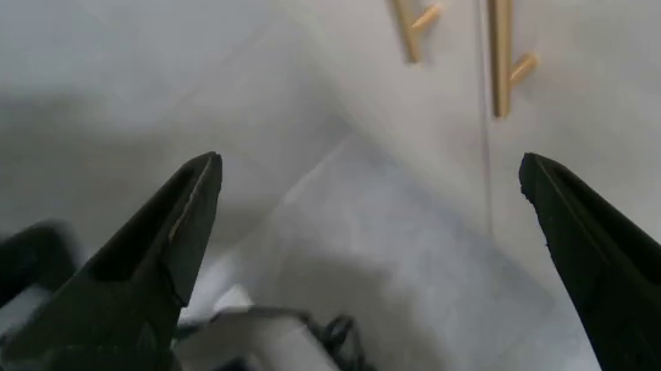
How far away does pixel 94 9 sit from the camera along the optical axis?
502mm

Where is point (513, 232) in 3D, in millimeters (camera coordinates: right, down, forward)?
(260, 66, 558)

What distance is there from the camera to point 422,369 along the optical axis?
2.324 ft

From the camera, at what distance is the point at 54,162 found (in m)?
0.615

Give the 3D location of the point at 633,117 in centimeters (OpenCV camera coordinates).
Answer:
(16.9, -3.8, 21.3)

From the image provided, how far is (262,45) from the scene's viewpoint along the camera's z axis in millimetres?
667

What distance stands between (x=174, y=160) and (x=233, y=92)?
0.553 feet

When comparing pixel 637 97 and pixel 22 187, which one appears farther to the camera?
pixel 22 187

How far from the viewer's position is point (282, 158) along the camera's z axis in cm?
89.2

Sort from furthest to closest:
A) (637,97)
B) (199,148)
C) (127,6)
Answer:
(199,148) > (127,6) > (637,97)

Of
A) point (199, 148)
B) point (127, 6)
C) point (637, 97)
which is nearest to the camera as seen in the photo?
point (637, 97)

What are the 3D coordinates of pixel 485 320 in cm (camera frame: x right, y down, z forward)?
(27.5, 23.9, 70.3)

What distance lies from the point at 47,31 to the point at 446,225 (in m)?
0.715

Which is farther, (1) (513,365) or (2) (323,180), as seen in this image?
(2) (323,180)

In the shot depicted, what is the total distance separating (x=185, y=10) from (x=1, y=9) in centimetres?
20.3

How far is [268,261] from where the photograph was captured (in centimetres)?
92.9

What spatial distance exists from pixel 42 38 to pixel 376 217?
64.4 cm

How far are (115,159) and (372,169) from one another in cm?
51.7

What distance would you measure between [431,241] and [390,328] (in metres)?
0.189

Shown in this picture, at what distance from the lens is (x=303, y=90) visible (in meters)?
0.787

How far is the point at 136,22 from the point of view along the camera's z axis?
538 mm

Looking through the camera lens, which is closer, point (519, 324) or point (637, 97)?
point (637, 97)

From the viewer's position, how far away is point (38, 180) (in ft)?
2.037
